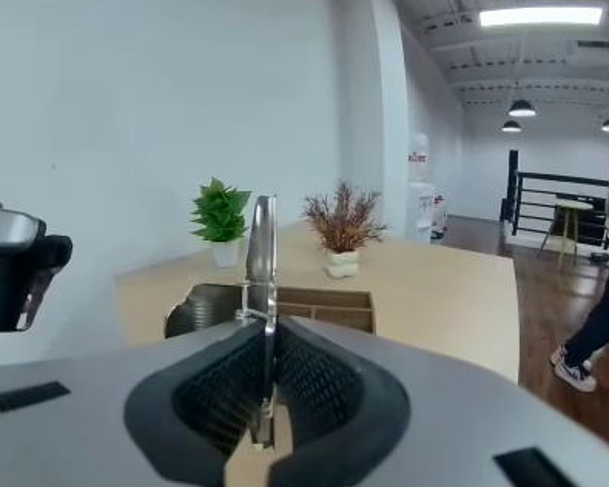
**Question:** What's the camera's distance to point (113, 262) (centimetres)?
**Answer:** 66.3 cm

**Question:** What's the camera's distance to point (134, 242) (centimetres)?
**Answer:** 70.6 cm

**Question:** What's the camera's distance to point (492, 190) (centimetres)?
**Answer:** 381.1 cm

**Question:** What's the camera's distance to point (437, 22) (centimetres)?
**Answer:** 203.6 cm

